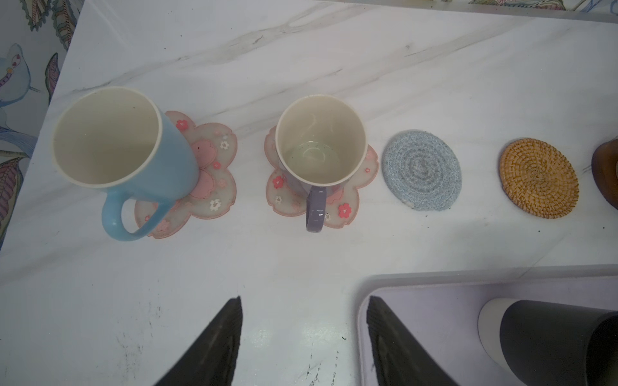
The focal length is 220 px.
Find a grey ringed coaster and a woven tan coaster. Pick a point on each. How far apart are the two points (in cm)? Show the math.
Grey ringed coaster: at (421, 170), depth: about 29.0 cm
Woven tan coaster: at (538, 179), depth: about 29.7 cm
Gap in the image plane: about 16.5 cm
Depth gap = 29.7 - 29.0 = 0.7 cm
Straight-line distance = sqrt(gap in the image plane^2 + depth gap^2) = sqrt(16.5^2 + 0.7^2) = 16.5 cm
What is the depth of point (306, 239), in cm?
26.5
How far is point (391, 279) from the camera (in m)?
0.259
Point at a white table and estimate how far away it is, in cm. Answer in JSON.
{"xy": [167, 284], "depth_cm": 24.4}
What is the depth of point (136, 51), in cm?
31.6
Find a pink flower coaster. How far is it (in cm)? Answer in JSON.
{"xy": [213, 187], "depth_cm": 27.2}
